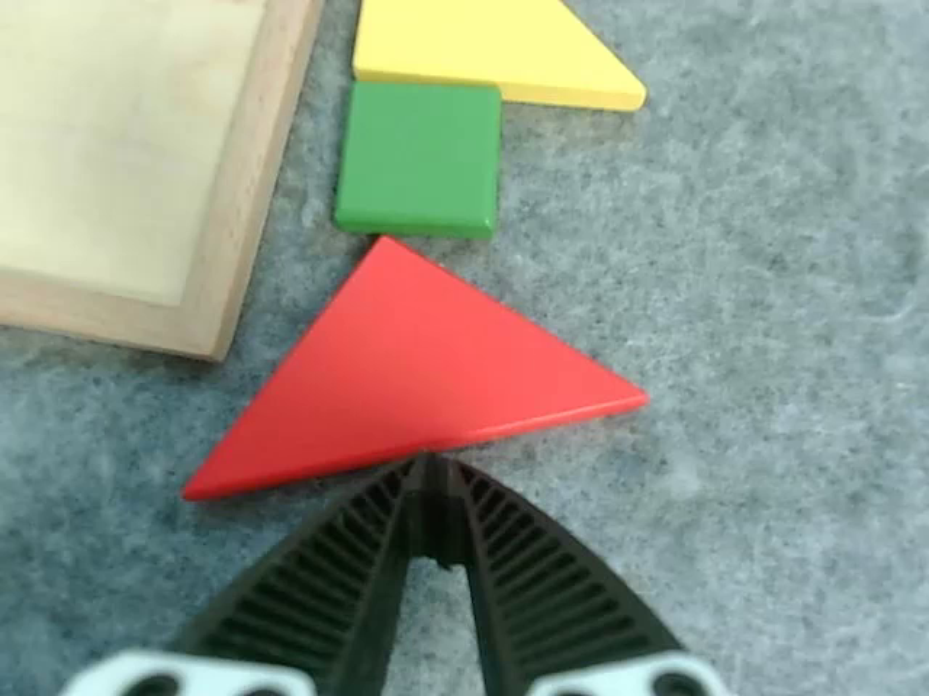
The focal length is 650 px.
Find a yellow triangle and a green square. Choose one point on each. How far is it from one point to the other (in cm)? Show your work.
Yellow triangle: pixel (527, 47), depth ≈ 15.0 cm
Green square: pixel (421, 158), depth ≈ 14.2 cm
Offset across the image ≈ 3.6 cm
Depth offset = 15.0 - 14.2 = 0.8 cm
Distance = √(offset across the image² + depth offset²) = √(3.6² + 0.8²) = 3.7 cm
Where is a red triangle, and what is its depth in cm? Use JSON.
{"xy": [414, 363], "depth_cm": 13.1}
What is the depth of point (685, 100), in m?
0.158
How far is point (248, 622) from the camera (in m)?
0.080
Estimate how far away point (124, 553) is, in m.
0.130
